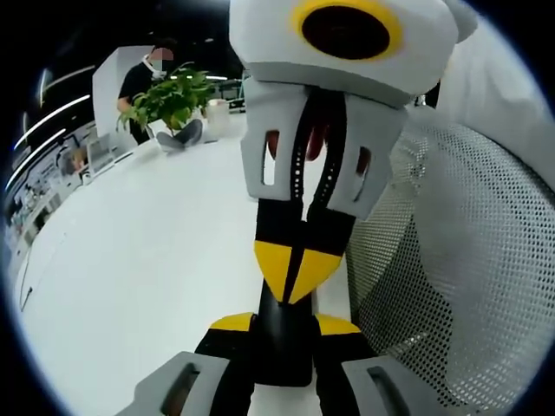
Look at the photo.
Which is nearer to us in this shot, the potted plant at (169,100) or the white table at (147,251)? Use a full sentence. In the comparison between the potted plant at (169,100) and the white table at (147,251), the closer to the camera is the white table.
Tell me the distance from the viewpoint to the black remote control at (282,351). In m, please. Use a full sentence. The camera sees the black remote control at (282,351) at a depth of 0.084 meters.
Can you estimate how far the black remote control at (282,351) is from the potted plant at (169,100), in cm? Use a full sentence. The distance of the potted plant at (169,100) from the black remote control at (282,351) is about 68.7 centimeters.
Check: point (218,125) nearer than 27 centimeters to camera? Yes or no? no
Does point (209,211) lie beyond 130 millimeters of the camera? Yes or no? yes
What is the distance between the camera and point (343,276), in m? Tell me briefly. The depth of point (343,276) is 0.153 meters.
